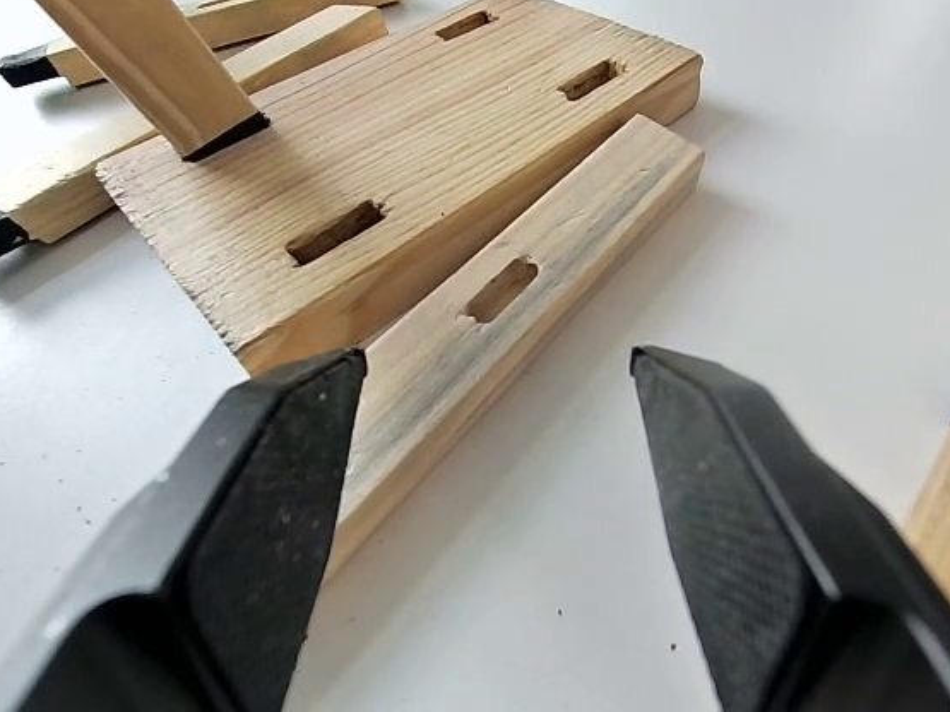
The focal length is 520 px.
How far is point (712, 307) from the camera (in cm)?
16.6
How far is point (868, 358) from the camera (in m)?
0.152
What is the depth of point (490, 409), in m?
0.145
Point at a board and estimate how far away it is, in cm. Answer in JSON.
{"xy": [403, 151], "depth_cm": 18.4}
